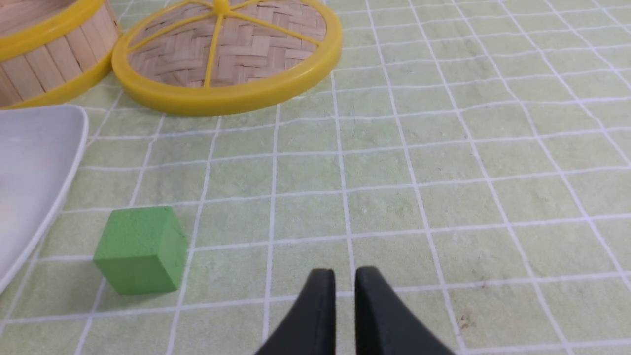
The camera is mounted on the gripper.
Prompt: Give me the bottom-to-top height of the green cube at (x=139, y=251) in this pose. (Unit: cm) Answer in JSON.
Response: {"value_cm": 3.5}

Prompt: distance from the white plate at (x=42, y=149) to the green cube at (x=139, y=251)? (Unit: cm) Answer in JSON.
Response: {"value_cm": 17.7}

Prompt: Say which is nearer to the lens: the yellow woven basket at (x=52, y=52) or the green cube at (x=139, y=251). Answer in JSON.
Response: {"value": "green cube"}

